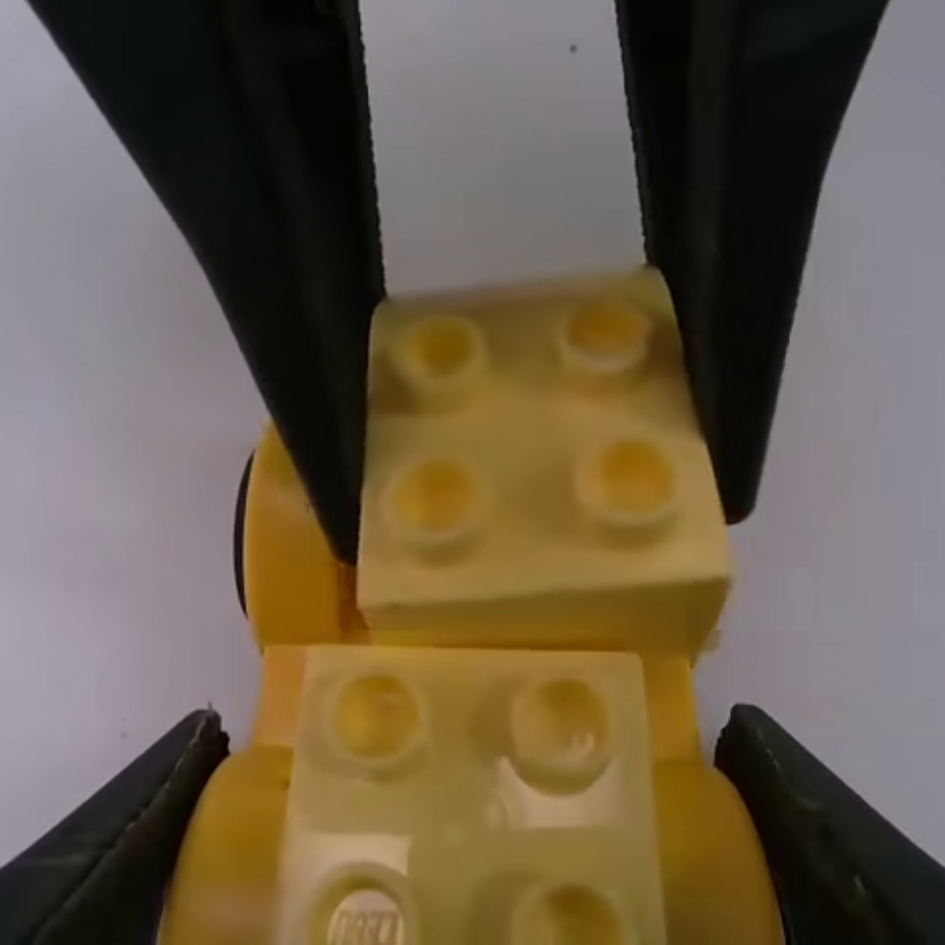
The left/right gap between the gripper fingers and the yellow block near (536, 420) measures 0.8 cm to the right.
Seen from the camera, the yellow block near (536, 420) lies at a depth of 7.4 cm.
